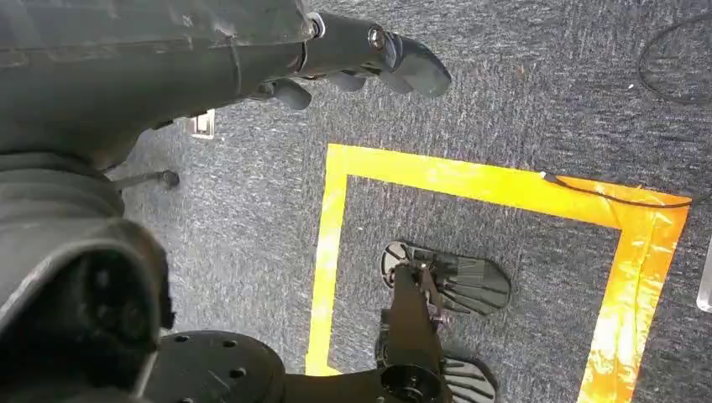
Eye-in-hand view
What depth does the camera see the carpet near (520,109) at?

It's roughly 55.4 centimetres from the lens.

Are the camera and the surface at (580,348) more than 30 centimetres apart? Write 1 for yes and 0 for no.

1

